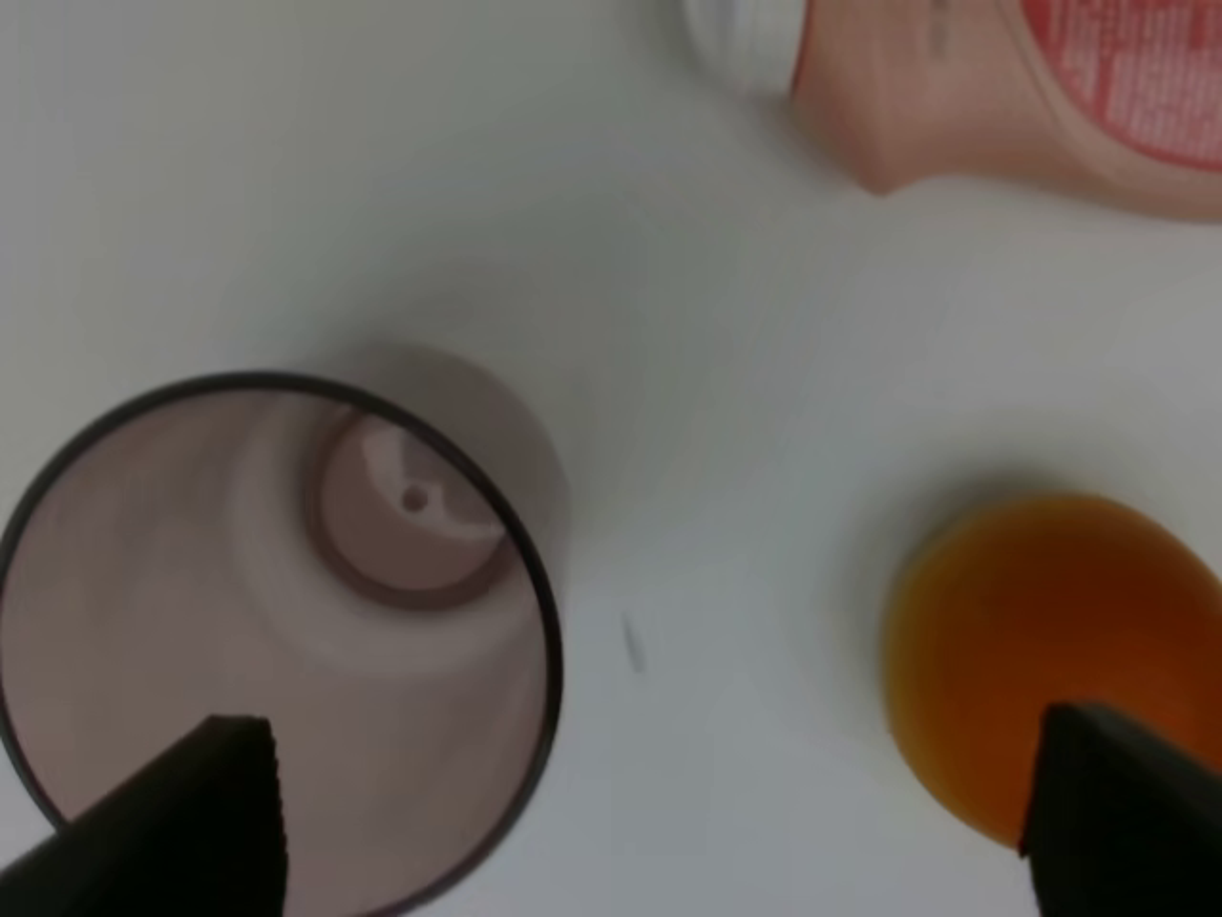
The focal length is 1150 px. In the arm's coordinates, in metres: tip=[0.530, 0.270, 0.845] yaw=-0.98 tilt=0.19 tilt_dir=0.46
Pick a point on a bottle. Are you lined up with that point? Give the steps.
Bottle: at (1083, 96)
Spot straight below the gripper: (620, 483)
Gap right in the image ≈ 0.078 m
Gap up in the image ≈ 0.073 m
Image right, in the arm's axes = (cos(yaw), sin(yaw)) = (cos(-0.98), sin(-0.98)) = (0.557, -0.830)
Image up, in the arm's axes = (-sin(yaw), cos(yaw)) = (0.830, 0.557)
Move = gap right × image right + gap up × image up = 0.078 × (0.557, -0.830) + 0.073 × (0.830, 0.557) = (0.104, -0.024) m
New position = tip + move = (0.530, 0.270) + (0.104, -0.024) = (0.634, 0.246) m
Distance to move = √(0.104² + (-0.024)²) = 0.107 m
Lined up (within 0.02 m)? 0.107 ≥ 0.02, so no
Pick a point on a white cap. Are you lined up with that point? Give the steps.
White cap: at (749, 39)
Spot straight below the gripper: (620, 483)
Gap right in the image ≈ 0.023 m
Gap up in the image ≈ 0.085 m
Image right, in the arm's axes = (cos(yaw), sin(yaw)) = (cos(-0.98), sin(-0.98)) = (0.557, -0.830)
Image up, in the arm's axes = (-sin(yaw), cos(yaw)) = (0.830, 0.557)
Move = gap right × image right + gap up × image up = 0.023 × (0.557, -0.830) + 0.085 × (0.830, 0.557) = (0.083, 0.028) m
New position = tip + move = (0.530, 0.270) + (0.083, 0.028) = (0.613, 0.298) m
Distance to move = √(0.083² + 0.028²) = 0.088 m
Lined up (within 0.02 m)? 0.088 ≥ 0.02, so no
